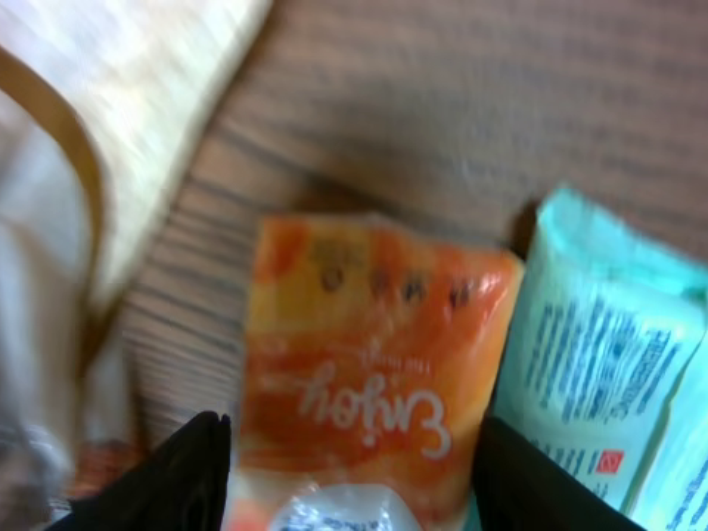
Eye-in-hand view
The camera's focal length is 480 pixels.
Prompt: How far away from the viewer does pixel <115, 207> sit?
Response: The depth is 10.7 cm.

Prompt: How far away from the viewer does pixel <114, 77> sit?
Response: The depth is 9.1 cm.

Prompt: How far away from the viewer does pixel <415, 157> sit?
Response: The depth is 11.3 cm.

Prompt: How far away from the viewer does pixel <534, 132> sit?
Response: The depth is 11.1 cm.

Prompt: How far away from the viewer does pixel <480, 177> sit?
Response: The depth is 11.3 cm.

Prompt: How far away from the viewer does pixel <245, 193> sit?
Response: The depth is 11.6 cm.

